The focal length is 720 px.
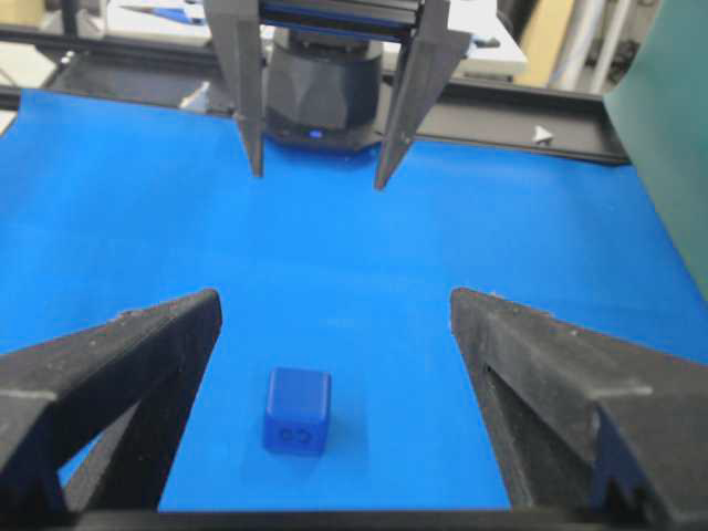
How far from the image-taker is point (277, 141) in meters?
0.736

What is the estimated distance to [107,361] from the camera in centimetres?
10.3

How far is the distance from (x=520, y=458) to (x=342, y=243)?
0.515m

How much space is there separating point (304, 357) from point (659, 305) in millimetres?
329

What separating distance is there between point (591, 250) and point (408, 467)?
12.91 inches

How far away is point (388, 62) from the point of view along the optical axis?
3.535 ft

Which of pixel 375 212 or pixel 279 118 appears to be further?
pixel 279 118

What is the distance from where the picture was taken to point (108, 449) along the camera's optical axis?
0.403ft

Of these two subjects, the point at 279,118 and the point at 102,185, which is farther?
the point at 279,118

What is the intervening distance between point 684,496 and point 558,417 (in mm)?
29

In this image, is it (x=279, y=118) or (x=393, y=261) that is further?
(x=279, y=118)

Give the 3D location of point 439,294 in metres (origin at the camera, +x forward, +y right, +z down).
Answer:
(0.606, 0.075, 0.017)

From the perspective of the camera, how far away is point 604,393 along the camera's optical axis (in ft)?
0.308

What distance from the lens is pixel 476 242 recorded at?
26.40 inches

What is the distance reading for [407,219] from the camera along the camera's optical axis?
0.684m

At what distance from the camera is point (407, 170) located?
2.458 ft

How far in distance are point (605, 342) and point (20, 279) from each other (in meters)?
0.520

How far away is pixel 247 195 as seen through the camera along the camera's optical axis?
26.66 inches

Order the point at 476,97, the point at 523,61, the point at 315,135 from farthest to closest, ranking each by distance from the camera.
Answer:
the point at 523,61, the point at 476,97, the point at 315,135

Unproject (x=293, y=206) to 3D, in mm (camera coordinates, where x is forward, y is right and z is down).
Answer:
(676, -53, -64)

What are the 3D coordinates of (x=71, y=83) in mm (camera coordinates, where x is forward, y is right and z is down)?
(811, -315, -216)

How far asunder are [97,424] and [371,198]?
0.614 meters

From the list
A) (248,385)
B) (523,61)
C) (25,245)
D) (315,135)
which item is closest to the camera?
(248,385)
